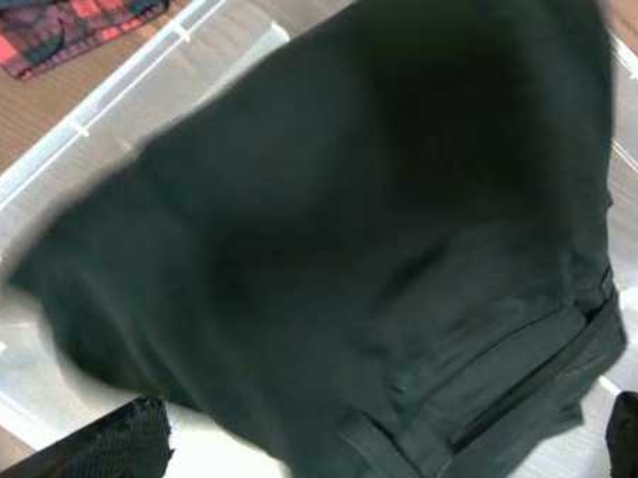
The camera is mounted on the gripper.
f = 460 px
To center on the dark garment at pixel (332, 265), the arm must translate left.
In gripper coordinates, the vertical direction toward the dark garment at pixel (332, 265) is down.
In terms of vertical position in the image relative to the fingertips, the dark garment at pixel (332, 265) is further up.
